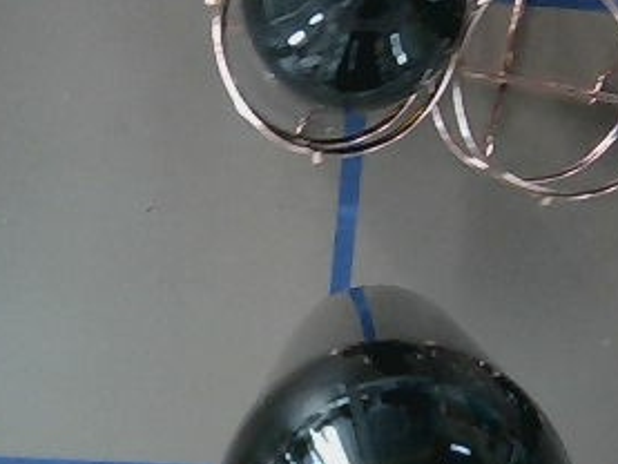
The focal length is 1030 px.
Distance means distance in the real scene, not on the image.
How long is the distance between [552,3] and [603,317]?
0.497 feet

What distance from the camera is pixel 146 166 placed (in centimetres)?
48.2

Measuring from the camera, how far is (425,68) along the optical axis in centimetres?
31.3

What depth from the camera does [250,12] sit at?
318 mm

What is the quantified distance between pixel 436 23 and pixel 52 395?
0.289 meters

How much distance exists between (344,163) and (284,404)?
29.1 centimetres

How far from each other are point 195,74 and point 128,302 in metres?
0.111

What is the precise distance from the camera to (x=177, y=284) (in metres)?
0.491

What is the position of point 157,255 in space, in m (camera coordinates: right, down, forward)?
(-0.071, 0.011, 0.488)

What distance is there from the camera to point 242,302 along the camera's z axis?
0.493 meters

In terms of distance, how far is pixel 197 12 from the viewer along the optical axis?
1.550 ft

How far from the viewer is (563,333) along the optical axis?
500 mm

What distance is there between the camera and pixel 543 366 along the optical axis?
50.2 cm

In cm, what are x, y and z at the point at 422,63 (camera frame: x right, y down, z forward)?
(3.4, -5.0, 31.1)

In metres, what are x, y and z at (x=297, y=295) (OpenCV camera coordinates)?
(-0.005, 0.031, 0.493)

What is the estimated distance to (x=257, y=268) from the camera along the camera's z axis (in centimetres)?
49.1

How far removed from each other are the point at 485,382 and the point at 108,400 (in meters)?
0.327

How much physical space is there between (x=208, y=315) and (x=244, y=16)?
0.663 feet
